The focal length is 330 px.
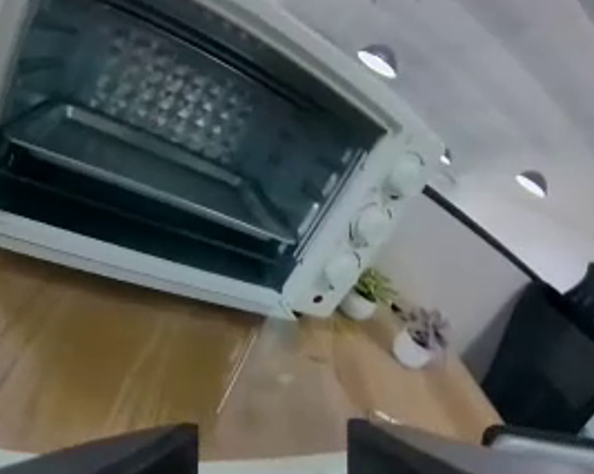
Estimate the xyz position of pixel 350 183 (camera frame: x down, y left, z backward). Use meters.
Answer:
(-0.055, -0.055, -0.341)

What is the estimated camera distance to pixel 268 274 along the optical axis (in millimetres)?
390

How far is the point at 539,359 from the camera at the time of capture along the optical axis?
833mm

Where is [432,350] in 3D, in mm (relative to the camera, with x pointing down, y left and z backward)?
(164, -201, -461)

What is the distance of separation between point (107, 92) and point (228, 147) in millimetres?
195

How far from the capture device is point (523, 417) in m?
0.824

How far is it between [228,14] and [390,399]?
0.426 metres

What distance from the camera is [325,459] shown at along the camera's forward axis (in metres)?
0.178

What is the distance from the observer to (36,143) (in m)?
0.228

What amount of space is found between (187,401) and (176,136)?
1.264ft

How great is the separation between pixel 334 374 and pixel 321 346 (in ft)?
0.160

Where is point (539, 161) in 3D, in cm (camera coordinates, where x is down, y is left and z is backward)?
(-132.8, -412.9, -508.2)

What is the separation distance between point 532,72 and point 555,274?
293.4 cm

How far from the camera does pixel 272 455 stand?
0.216 metres

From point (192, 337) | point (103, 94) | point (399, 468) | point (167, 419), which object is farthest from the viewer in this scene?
point (103, 94)

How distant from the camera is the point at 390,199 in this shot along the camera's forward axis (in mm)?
354

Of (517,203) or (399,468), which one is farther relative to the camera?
(517,203)

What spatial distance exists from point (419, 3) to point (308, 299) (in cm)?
497.8

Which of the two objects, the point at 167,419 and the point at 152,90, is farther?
the point at 152,90

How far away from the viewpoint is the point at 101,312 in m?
0.238

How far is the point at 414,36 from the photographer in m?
4.379

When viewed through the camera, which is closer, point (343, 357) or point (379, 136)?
point (379, 136)

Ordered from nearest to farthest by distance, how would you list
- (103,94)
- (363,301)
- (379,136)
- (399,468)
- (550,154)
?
(399,468) → (379,136) → (103,94) → (363,301) → (550,154)
